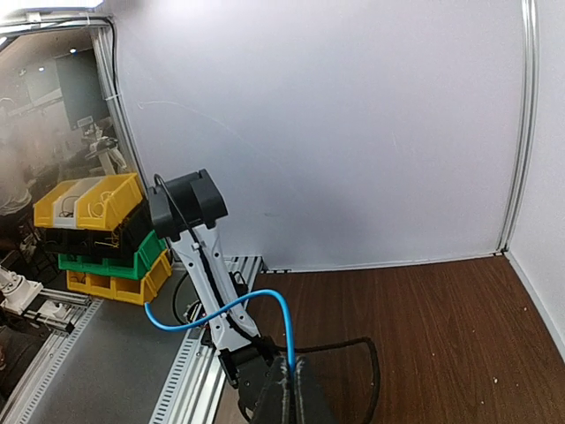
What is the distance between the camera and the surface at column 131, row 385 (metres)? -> 0.511m
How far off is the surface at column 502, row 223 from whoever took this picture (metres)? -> 0.708m
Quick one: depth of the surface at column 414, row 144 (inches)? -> 25.1in
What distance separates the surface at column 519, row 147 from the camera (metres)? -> 0.587m
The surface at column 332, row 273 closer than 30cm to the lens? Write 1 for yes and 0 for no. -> 0
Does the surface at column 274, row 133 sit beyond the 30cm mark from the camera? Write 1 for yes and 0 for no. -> 1
